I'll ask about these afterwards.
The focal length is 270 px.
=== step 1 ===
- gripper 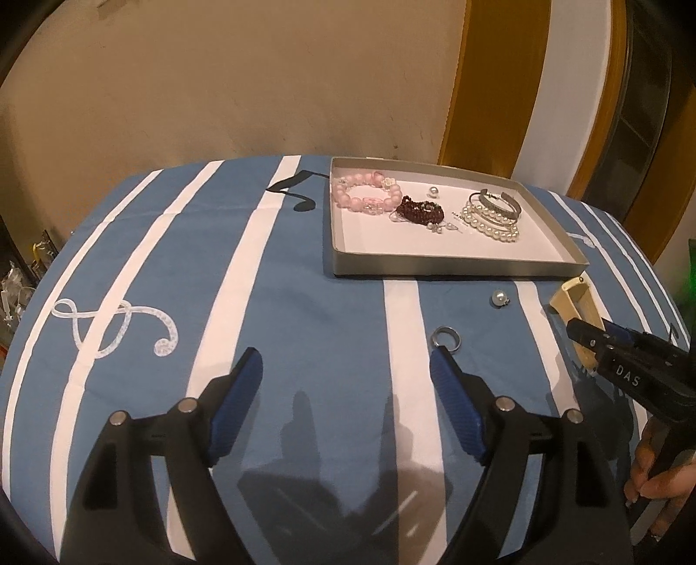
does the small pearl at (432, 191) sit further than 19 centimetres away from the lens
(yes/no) Yes.
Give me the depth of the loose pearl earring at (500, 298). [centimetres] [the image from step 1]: 20.1
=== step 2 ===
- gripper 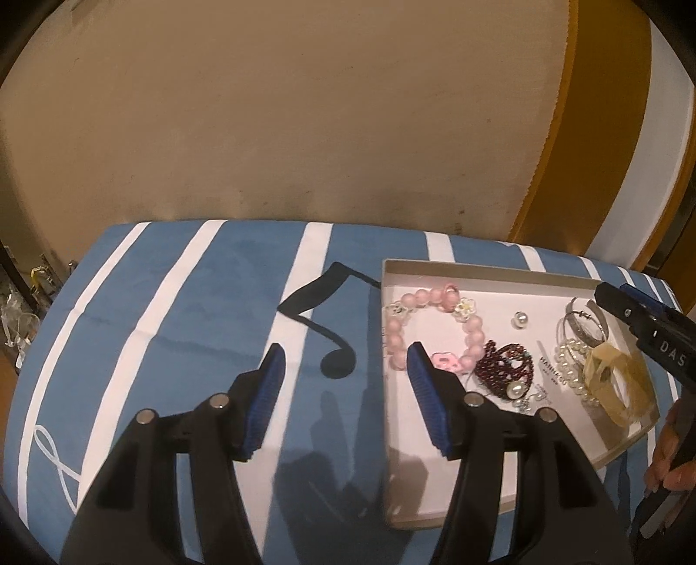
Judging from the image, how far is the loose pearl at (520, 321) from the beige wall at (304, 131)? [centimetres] 28.8
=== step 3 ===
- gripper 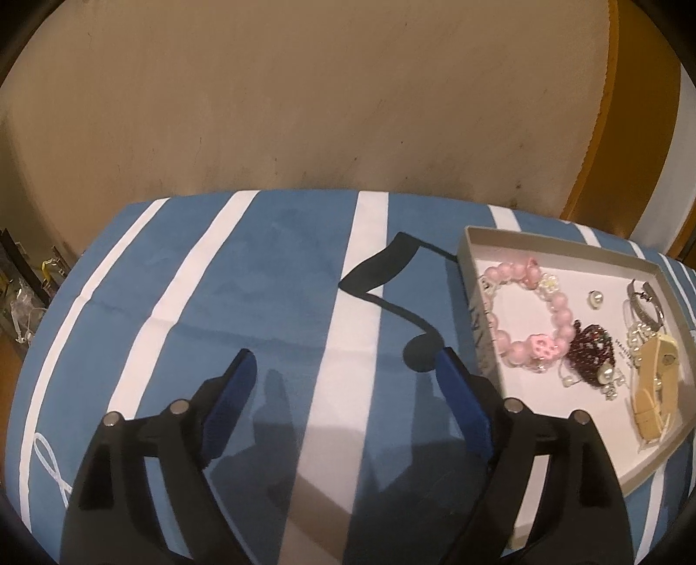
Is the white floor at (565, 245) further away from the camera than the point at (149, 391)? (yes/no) Yes.
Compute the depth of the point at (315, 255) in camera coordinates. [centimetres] 19.1
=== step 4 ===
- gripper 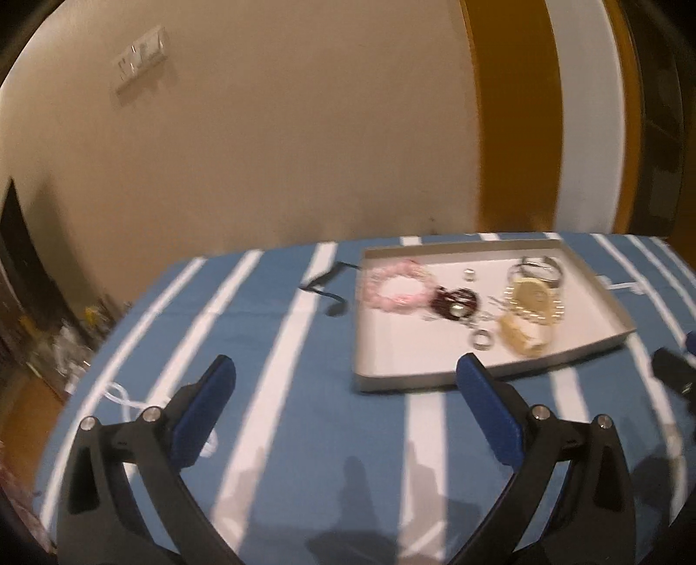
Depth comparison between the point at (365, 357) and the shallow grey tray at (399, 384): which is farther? point at (365, 357)
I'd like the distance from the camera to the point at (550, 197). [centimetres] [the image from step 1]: 40.1
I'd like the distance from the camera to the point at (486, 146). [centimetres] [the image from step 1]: 39.4
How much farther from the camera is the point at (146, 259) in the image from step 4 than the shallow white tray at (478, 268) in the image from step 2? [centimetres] 34.3
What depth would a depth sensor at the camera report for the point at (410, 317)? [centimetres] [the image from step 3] 15.4
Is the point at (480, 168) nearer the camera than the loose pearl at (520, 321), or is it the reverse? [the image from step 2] loose pearl at (520, 321)
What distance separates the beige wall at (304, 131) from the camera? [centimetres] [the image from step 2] 25.6
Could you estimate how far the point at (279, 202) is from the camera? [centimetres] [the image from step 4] 44.7
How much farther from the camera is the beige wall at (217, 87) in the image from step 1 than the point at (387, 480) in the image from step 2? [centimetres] 19.7
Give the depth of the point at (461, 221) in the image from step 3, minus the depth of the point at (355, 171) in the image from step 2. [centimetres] -7.2
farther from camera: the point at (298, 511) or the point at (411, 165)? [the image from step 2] point at (411, 165)
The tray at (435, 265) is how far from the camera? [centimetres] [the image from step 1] 20.6
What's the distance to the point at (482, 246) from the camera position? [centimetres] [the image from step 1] 25.7
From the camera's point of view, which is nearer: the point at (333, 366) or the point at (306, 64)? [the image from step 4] point at (333, 366)
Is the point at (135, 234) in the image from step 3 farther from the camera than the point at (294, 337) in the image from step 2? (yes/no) Yes.
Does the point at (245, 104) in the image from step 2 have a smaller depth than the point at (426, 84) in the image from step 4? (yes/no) Yes.
